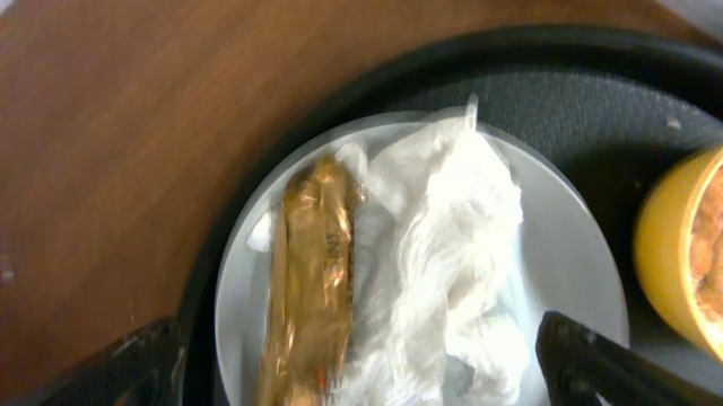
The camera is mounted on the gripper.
In image coordinates, the gripper lies on the following side of the plate located at [566, 280]: left.
The correct sideways move for the gripper to line up with the bowl located at [663, 229] is to the right.
